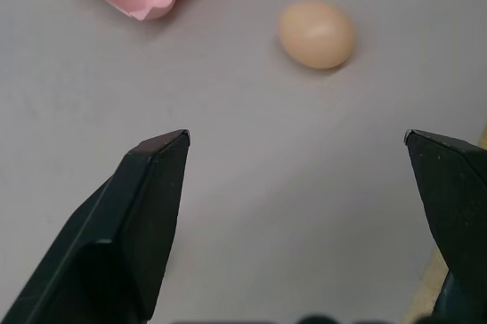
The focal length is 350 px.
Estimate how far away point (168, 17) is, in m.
0.254
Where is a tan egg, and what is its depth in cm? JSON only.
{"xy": [317, 34], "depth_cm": 19.4}
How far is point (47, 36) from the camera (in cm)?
26.3
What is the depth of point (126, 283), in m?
0.064
